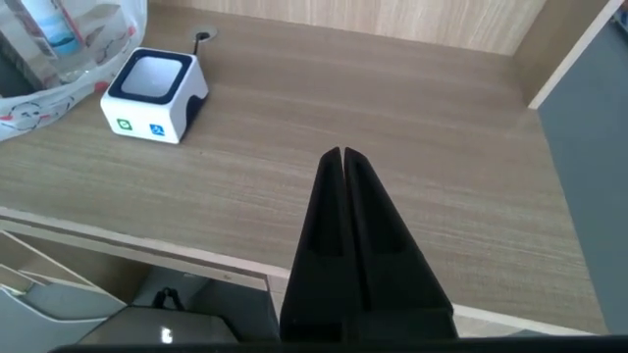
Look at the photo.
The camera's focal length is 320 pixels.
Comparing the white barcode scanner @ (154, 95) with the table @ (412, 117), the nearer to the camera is the white barcode scanner.
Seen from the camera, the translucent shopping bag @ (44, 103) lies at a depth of 412 mm.
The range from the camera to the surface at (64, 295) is 997 mm.
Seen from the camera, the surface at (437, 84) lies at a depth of 557 mm.
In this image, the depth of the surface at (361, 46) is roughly 613 mm.
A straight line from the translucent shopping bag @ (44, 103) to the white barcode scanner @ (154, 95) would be 145 mm long.
